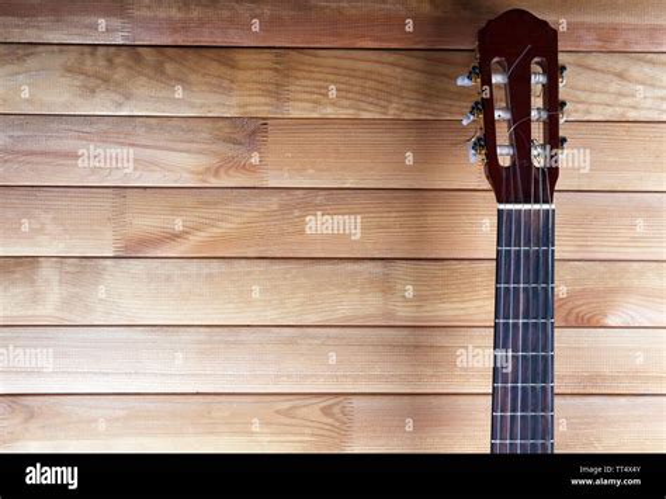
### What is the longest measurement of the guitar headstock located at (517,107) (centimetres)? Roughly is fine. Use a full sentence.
From one end to the other, the guitar headstock located at (517,107) is roughly 18 cm.

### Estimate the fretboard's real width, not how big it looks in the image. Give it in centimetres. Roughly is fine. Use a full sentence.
The fretboard has a width of 5 cm.

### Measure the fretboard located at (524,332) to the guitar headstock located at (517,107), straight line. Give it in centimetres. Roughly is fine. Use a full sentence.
Measured point to point, the fretboard located at (524,332) and the guitar headstock located at (517,107) are 21 cm apart.

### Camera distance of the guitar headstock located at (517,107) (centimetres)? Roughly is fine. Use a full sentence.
The guitar headstock located at (517,107) appears at a camera distance of 104 cm.

